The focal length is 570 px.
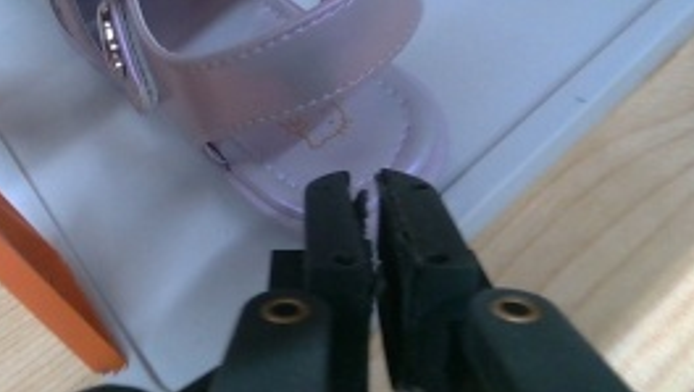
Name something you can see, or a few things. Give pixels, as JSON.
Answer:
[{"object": "pink sandal", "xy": [251, 30]}]

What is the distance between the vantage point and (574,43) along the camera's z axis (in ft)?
0.540

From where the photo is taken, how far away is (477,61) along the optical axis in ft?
0.545

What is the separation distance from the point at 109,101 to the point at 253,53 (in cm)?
11.3

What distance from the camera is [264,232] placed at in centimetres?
14.8

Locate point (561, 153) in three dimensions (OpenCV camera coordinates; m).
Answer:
(0.057, -0.011, 0.157)

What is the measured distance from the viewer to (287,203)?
0.401 feet

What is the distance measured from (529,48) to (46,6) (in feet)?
0.576

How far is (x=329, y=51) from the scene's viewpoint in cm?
9.0

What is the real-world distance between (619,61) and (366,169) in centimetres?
8.0

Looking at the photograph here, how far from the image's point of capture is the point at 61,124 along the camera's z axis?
0.177 metres

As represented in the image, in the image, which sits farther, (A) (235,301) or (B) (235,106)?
(A) (235,301)

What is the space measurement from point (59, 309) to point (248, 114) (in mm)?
66

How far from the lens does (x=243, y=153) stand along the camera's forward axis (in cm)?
13.3

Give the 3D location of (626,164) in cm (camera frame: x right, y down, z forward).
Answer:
(7.2, -0.8, 15.3)

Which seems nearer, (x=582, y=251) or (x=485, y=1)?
(x=582, y=251)

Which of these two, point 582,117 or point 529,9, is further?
point 529,9

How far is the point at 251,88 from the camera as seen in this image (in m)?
0.091
